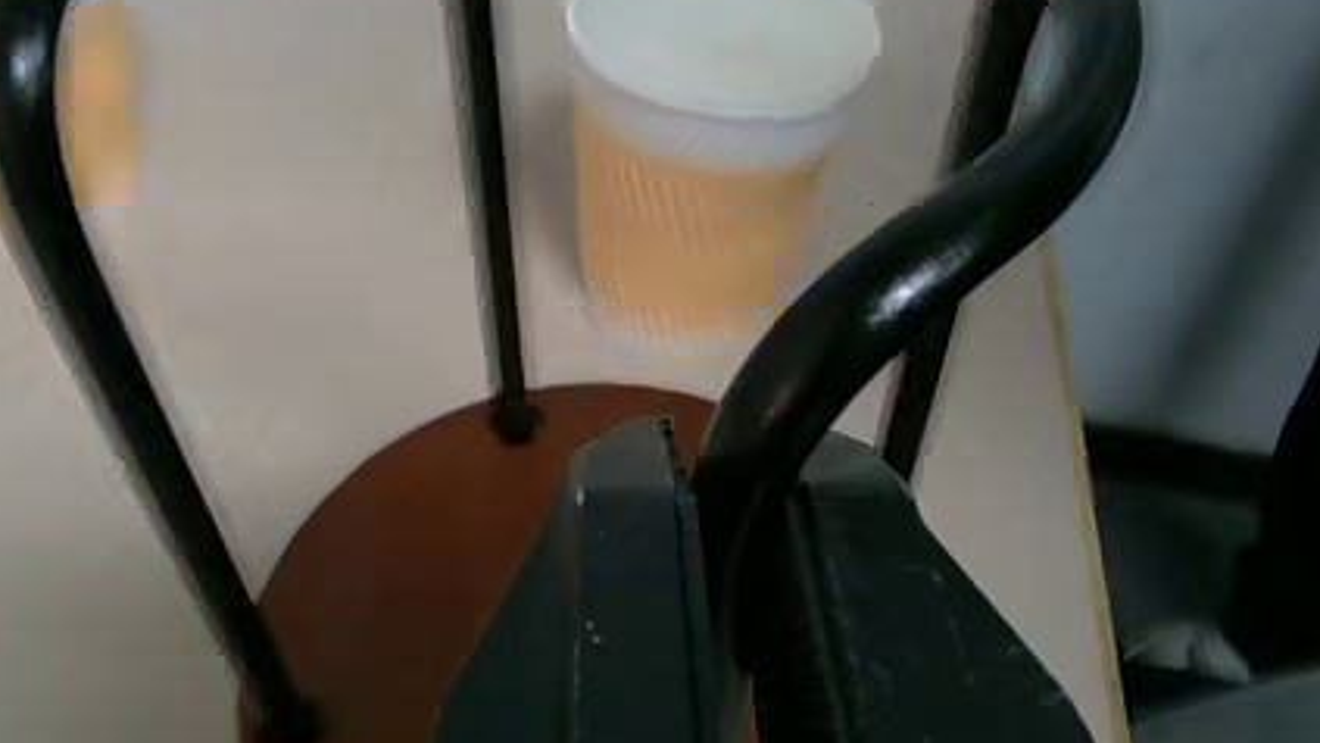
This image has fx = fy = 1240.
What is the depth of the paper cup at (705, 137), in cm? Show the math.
Physical size ≈ 6.2 cm
Opposite edges: (575, 137), (834, 137)
Size in the image = 834 − 575 = 259 px
Depth = focal length × physical size / size in the image = 1240 × 6.2 / 259 = 29.7 cm
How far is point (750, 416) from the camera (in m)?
0.075
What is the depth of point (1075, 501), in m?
0.306
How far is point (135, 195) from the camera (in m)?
0.356
